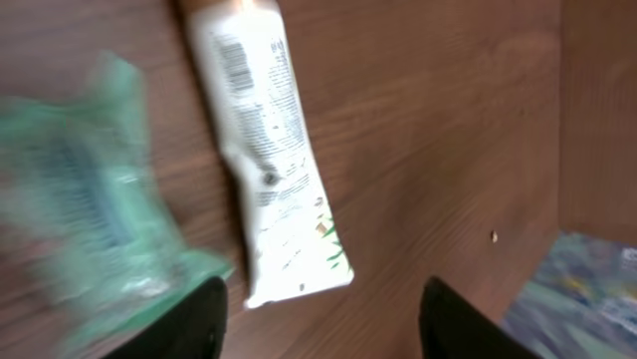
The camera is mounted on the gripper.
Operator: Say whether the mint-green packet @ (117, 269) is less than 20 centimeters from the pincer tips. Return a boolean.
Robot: true
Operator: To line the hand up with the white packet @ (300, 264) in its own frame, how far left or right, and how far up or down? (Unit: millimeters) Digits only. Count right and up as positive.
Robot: -12, -70
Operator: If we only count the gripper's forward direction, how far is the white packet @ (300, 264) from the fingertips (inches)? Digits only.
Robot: 3.7
